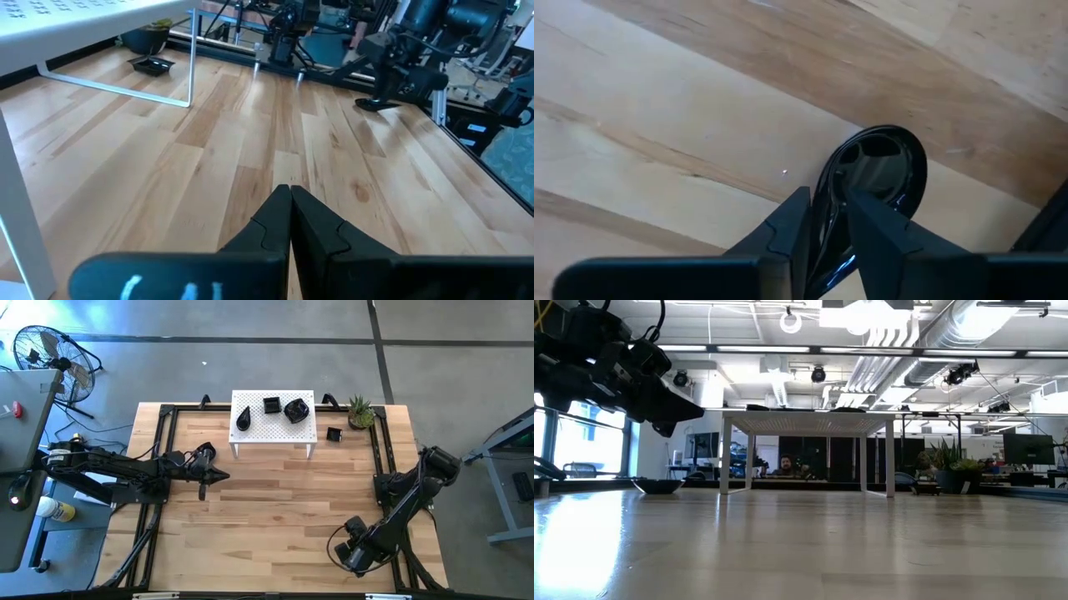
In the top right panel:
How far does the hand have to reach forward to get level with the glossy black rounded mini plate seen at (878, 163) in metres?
0.021 m or so.
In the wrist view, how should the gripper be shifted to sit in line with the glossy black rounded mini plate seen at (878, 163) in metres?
That's 0.023 m right and 0.006 m up.
